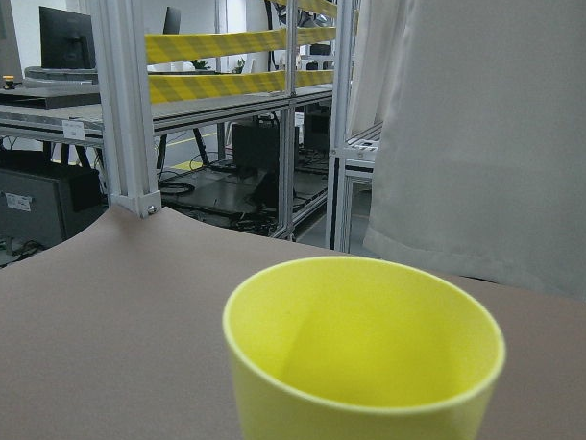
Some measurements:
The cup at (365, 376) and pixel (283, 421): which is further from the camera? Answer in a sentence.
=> My answer is the cup at (365, 376).
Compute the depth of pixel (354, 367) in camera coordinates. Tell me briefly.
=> Roughly 16.9 centimetres from the viewpoint.
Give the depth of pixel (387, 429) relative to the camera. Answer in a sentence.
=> I'd say 9.2 centimetres.
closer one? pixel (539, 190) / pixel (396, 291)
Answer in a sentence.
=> That's pixel (396, 291).
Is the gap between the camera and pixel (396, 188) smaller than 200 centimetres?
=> yes
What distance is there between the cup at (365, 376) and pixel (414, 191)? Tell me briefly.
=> roughly 76.7 centimetres
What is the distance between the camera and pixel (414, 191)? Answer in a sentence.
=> I'd estimate 89.4 centimetres.
